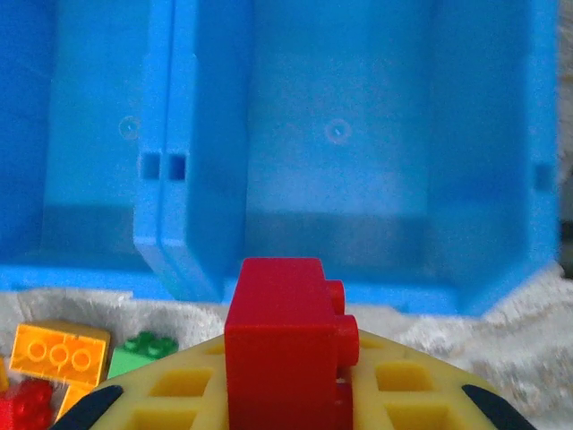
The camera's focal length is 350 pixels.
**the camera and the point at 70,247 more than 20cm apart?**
Yes

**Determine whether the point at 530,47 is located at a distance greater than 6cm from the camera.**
Yes

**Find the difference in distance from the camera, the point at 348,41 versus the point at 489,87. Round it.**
8cm

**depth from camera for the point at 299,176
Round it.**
25cm

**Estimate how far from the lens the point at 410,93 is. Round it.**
24cm

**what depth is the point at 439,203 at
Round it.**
22cm

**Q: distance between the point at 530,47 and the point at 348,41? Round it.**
14cm

